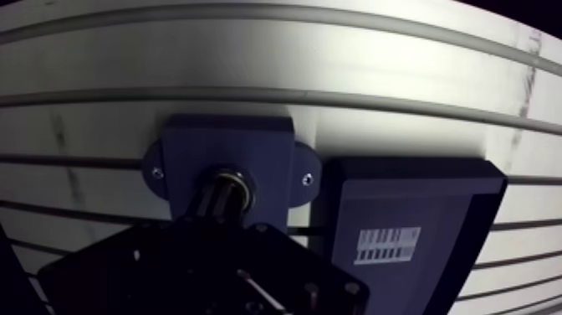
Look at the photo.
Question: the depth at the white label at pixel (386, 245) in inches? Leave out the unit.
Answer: 9.2

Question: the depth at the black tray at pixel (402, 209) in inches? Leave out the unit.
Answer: 8.6

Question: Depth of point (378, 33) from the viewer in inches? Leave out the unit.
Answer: 6.7

